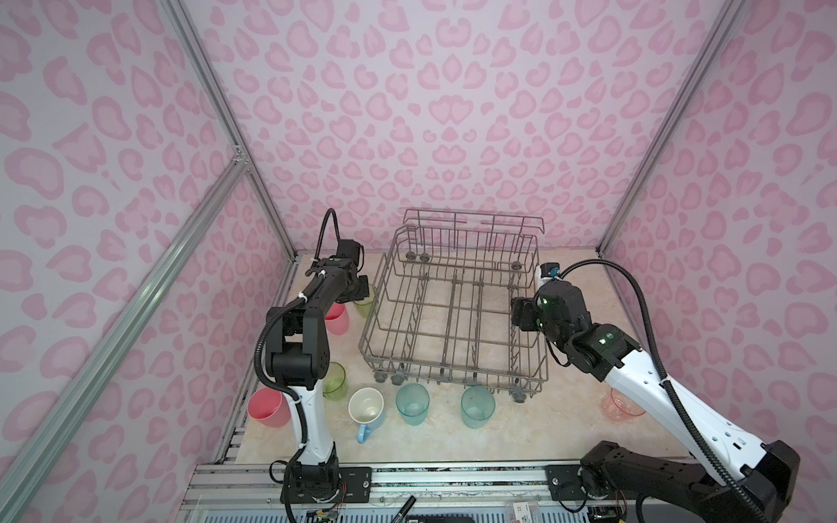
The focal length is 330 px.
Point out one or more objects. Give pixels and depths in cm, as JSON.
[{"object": "white blue ceramic mug", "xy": [364, 402], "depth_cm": 78.1}]
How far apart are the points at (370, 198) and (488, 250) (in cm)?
43.4
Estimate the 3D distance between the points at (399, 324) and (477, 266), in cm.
34.9
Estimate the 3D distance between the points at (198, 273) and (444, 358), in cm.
66.1
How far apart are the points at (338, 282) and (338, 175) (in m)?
0.476
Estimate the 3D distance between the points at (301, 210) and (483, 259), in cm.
65.5
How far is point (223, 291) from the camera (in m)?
0.887
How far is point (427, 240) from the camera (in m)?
1.132
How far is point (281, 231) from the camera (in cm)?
116.3
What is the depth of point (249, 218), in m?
1.012
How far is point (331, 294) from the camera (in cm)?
66.2
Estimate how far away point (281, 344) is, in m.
0.548
